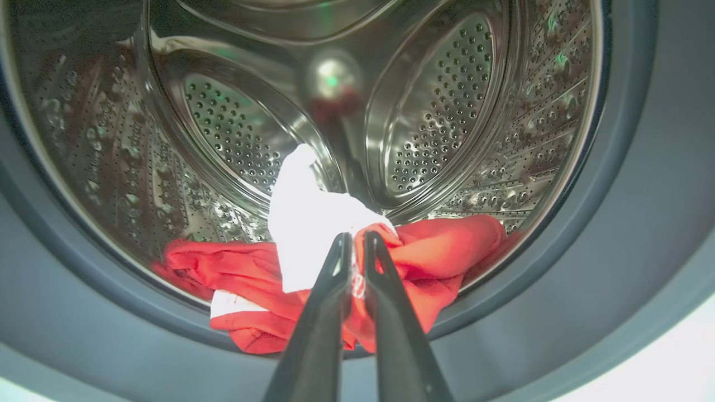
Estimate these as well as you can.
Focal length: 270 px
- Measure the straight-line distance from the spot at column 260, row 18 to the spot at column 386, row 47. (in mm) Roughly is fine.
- Around 154 mm.
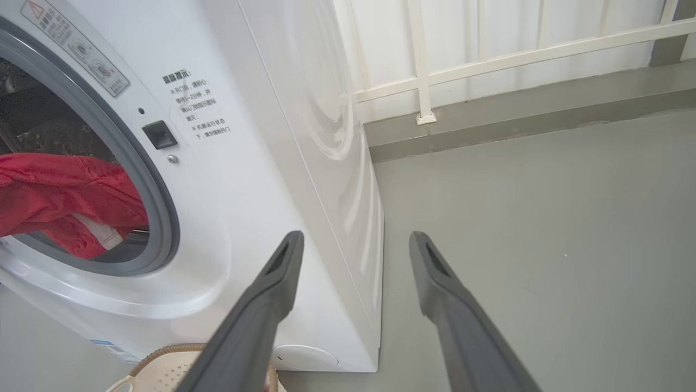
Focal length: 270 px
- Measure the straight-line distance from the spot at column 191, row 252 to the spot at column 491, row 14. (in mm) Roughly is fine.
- Around 1143 mm.
